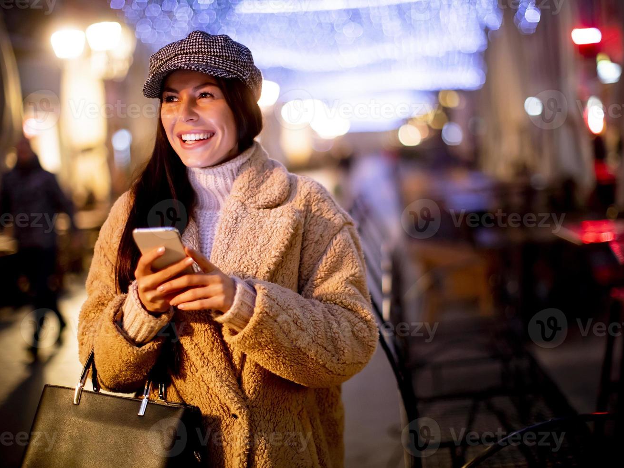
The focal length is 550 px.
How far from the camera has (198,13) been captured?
34.2 feet

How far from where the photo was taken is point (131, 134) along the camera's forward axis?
900cm

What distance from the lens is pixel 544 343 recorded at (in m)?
5.06

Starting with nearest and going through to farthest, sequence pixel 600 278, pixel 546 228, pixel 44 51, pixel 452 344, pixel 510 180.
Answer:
pixel 452 344
pixel 600 278
pixel 546 228
pixel 510 180
pixel 44 51

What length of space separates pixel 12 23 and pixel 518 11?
8.87 m

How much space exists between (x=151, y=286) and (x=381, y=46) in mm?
17908

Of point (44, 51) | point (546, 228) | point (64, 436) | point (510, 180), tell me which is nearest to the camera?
point (64, 436)

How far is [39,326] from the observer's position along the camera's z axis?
18.7 ft

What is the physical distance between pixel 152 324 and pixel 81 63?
11.2 m

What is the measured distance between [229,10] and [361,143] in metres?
52.7

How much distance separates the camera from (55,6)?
8603mm

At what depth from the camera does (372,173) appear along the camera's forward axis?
31.6m

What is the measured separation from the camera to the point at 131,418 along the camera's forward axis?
56.2 inches

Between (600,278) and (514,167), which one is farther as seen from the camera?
(514,167)

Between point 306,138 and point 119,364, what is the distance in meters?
33.1

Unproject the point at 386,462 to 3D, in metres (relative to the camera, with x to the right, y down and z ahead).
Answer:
(0.44, 1.34, 3.23)

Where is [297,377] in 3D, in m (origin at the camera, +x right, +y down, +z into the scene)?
(-0.04, 0.39, 1.52)

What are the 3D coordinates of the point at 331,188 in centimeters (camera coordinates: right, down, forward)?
(63, -148, 1816)

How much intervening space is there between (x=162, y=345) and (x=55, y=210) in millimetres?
5071

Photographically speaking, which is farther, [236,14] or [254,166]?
[236,14]

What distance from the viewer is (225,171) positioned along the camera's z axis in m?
1.71

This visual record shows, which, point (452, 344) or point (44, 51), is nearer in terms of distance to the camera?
point (452, 344)

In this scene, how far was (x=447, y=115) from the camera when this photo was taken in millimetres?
32109
